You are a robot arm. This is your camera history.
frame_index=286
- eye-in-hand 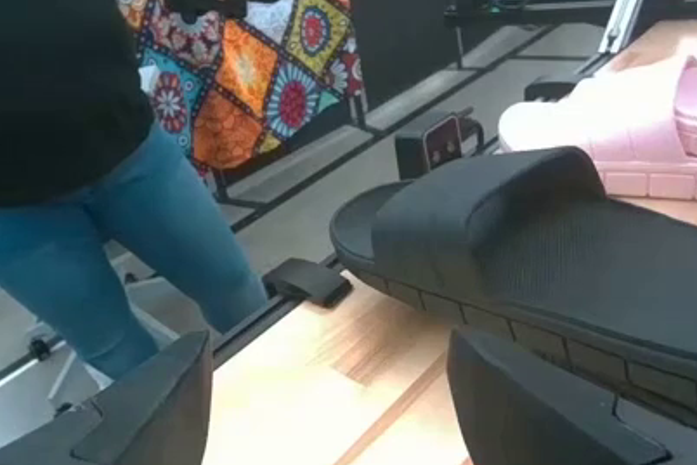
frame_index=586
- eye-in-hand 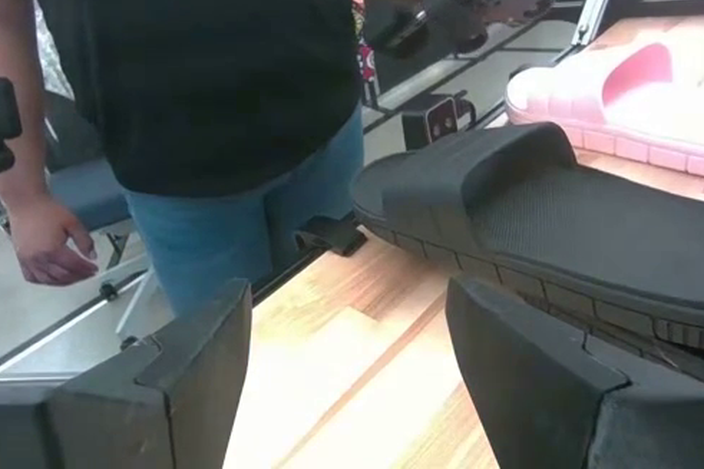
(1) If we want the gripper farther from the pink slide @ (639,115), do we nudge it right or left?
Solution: left
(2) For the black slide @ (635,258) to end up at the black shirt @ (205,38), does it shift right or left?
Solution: left
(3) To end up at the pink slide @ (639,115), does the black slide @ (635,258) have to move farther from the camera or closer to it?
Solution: farther
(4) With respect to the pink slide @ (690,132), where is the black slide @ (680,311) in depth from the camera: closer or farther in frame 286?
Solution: closer
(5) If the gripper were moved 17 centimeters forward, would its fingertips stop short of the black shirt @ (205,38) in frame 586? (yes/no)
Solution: yes
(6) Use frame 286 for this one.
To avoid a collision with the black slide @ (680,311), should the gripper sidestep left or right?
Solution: left
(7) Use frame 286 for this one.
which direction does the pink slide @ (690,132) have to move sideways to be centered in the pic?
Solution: left
